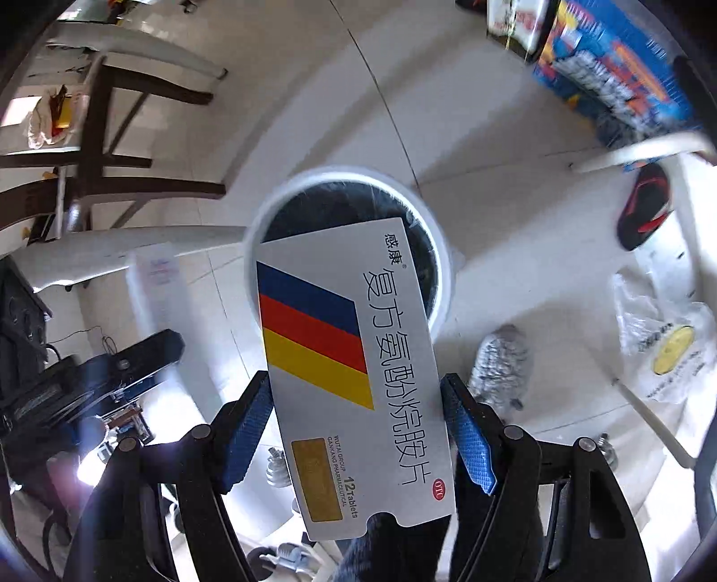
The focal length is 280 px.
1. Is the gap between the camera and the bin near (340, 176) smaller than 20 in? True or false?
True.
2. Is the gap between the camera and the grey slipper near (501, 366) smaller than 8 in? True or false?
False.
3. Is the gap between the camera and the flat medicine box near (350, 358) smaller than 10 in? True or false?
True.
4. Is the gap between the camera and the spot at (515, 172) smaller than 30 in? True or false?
True.
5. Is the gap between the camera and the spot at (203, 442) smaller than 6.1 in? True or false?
True.
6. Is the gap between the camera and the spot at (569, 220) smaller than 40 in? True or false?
True.
